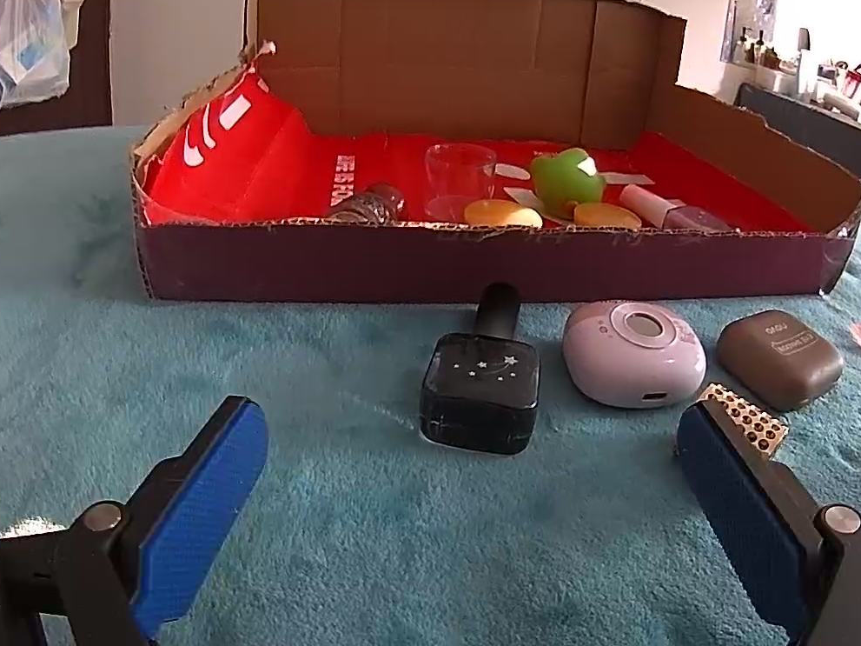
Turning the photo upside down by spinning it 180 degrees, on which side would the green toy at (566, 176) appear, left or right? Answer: left
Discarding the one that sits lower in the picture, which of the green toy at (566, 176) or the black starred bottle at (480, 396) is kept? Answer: the green toy
